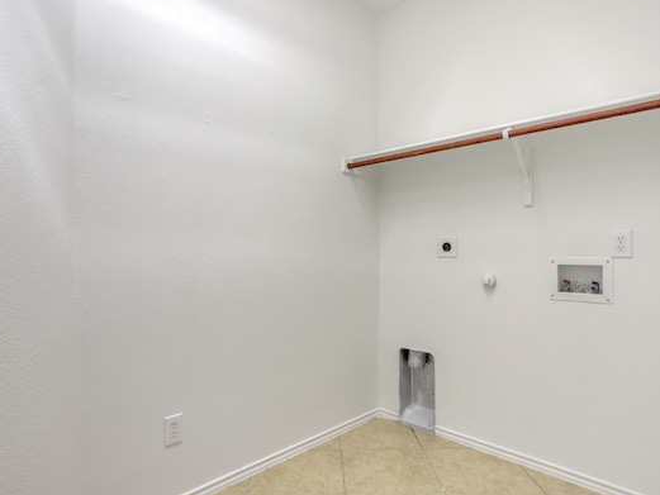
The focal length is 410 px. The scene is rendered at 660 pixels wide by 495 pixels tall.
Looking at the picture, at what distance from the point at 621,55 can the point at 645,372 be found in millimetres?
1220

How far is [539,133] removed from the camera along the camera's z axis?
1799 mm

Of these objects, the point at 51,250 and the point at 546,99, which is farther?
the point at 546,99

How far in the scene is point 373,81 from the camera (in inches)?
94.6

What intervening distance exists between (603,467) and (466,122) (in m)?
1.60

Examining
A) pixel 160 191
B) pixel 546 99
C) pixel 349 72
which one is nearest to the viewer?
pixel 160 191

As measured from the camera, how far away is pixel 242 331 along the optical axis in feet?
5.64

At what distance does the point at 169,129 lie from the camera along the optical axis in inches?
59.0

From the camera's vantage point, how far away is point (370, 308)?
2.35m

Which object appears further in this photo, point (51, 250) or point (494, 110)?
point (494, 110)

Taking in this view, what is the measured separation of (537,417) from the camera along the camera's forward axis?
1807 mm

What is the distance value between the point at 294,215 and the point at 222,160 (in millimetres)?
437

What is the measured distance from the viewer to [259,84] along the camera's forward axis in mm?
1797

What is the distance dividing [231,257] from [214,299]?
0.18 m

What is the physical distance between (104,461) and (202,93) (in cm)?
135

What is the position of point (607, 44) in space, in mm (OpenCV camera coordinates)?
(1099, -804, 1646)

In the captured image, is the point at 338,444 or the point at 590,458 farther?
the point at 338,444

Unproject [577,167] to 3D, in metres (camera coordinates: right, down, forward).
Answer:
(1.02, -0.33, 1.71)

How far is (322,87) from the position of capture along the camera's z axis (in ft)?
6.86

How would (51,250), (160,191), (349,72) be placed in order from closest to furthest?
1. (51,250)
2. (160,191)
3. (349,72)

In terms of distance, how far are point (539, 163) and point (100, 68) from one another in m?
1.75

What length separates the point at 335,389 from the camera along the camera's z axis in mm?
2136

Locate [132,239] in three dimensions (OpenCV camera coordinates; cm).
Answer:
(-68, -3, 140)
